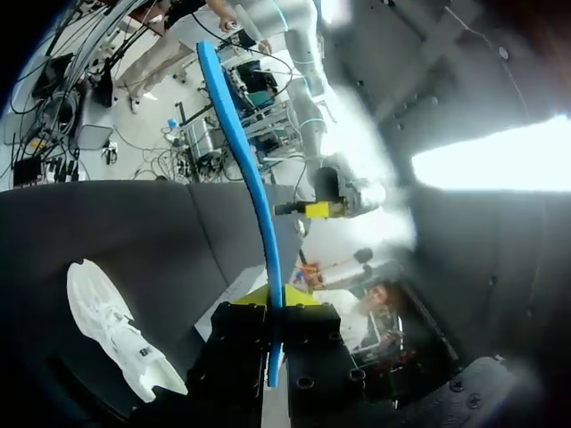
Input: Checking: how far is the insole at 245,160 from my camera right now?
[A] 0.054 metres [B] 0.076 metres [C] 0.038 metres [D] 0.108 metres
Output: B
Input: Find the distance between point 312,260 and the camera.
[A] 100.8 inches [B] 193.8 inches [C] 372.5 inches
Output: B
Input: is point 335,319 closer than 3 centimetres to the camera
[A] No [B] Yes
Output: A
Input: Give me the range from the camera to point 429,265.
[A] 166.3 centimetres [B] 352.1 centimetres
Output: B
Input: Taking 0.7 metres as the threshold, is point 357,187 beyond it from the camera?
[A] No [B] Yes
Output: A
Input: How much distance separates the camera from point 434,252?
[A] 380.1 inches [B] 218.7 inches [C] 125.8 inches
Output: C
